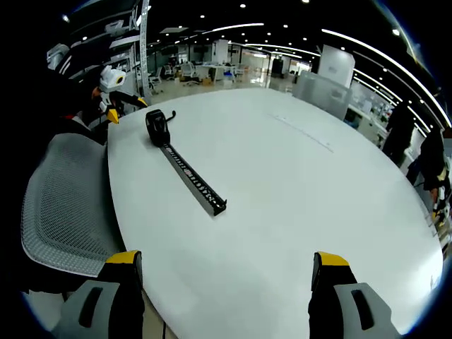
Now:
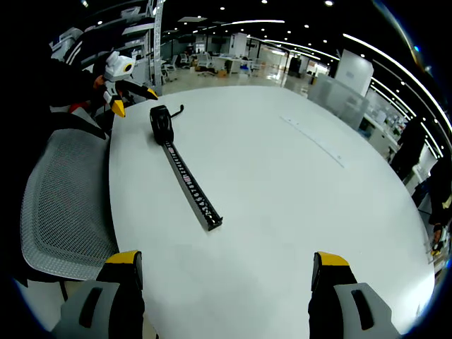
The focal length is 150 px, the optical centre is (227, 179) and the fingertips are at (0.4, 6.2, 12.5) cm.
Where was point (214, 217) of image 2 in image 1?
[218, 202]
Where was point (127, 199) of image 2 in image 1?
[129, 195]
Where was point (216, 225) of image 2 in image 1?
[221, 209]
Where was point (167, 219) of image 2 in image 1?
[171, 210]
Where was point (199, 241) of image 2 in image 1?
[204, 228]
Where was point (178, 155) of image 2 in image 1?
[176, 153]
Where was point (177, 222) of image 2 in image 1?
[182, 211]
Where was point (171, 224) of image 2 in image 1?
[176, 214]
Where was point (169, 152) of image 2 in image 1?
[168, 152]
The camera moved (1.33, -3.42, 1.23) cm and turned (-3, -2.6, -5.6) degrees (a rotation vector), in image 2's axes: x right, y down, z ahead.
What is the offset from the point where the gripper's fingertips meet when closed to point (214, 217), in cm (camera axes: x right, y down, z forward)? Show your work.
Match in image 1: (218, 202)
Lens distortion: small
Without the rotation = (218, 202) rotated by (3, 2.6, 5.6) degrees = (223, 193)
Disparity in y = 193 − 217 = -24 px
Pixels from centre = 193 − 179 = 14 px
Depth = (focal length × move down − pixels from centre × move ahead) ÷ disparity = (150 × (-3.42) − 14 × 1.23) ÷ (-24) = (-513 − 17.22) ÷ (-24) = -530.22 ÷ (-24) = 22.1 cm
Right of the camera = (x − centre x) × depth ÷ focal length = (214 − 227) × 22.1 ÷ 150 = -1.9 cm
Down from the camera = (y − centre y) × depth ÷ focal length = (217 − 179) × 22.1 ÷ 150 = 5.6 cm
Offset = (right, down, depth) − fingertips = (-1.9, 5.6, 22.1) − (0.4, 6.2, 12.5) = (-2.3, -0.6, 9.6) cm
Between the fingers? no
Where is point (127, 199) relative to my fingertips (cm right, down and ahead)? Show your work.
Match in image 1: (129, 195)
Lens distortion: too large to triangulate
Depth by eye ≈ 23.0 cm
Right of the camera ≈ -18.4 cm
Down from the camera ≈ 3.6 cm
Offset = (right, down, depth) − fingertips = (-18.4, 3.6, 23.0) − (0.4, 6.2, 12.5) = (-18.8, -2.6, 10.5) cm
Between the fingers? no
